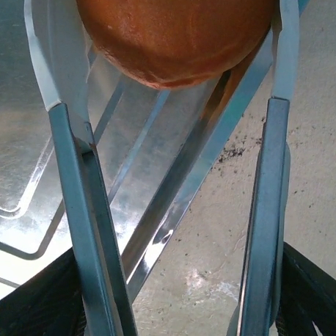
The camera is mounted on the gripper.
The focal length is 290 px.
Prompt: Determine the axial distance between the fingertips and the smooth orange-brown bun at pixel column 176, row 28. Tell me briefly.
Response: Around 51mm to go.

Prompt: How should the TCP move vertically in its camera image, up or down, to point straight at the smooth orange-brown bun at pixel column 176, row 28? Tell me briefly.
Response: Move the hand up.

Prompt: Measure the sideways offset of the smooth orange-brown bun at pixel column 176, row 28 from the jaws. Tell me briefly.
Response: Should be 2mm to the left.

